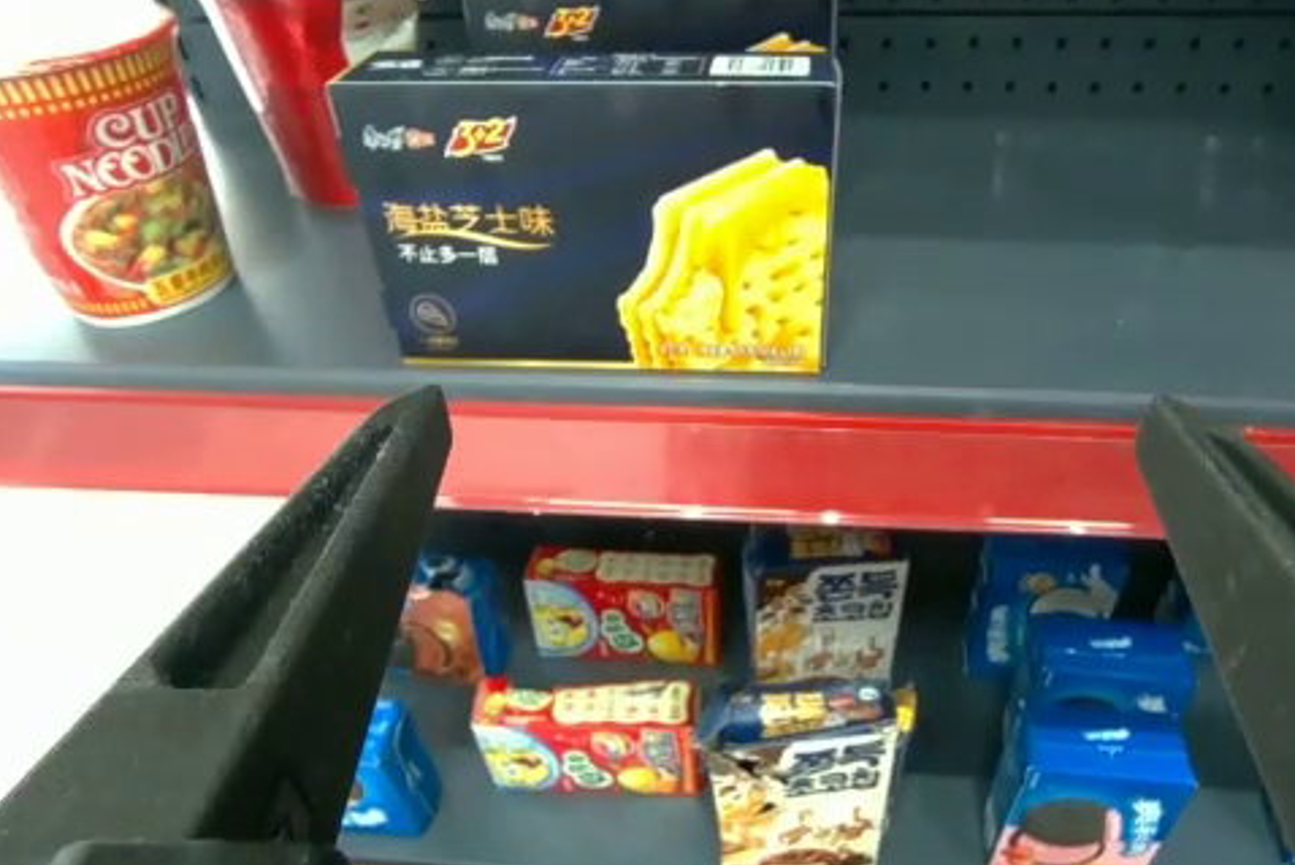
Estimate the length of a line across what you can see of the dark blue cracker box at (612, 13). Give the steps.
True span ≈ 16.0 cm
Endpoints: (464, 13), (835, 13)
Span in pixels = 835 − 464 = 371 px
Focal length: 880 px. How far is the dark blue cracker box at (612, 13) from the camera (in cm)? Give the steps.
Distance = focal length × true span ÷ span in pixels = 880 × 16.0 ÷ 371 = 38.0 cm
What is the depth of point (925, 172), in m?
0.464
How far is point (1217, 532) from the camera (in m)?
0.106
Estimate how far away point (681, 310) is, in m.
0.316
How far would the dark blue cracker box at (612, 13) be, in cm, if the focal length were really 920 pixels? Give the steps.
Distance = focal length × true span ÷ span in pixels = 920 × 16.0 ÷ 371 = 39.7 cm
